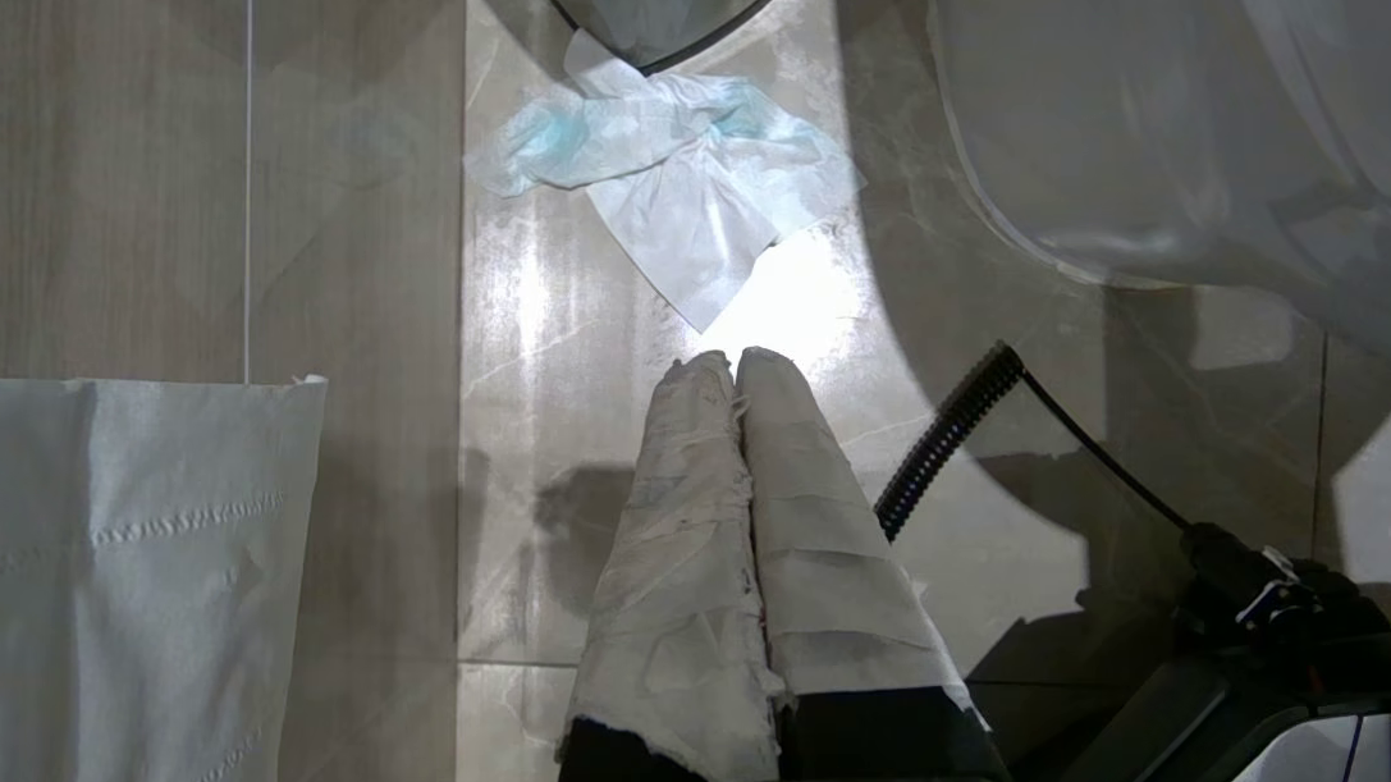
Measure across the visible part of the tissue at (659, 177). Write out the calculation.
Physical size: about 13.9 cm
Endpoints: (618, 239), (727, 76)
Apparent size = sqrt((727 - 618)^2 + (239 - 76)^2) = 196 px
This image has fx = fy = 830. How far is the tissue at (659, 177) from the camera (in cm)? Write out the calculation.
Depth = focal length * physical size / apparent size = 830 * 13.9 / 196 = 58.9 cm
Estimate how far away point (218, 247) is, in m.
0.313
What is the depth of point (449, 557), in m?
0.594
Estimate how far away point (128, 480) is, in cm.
12.3
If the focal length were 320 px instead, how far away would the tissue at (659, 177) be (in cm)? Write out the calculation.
Depth = focal length * physical size / apparent size = 320 * 13.9 / 196 = 22.7 cm
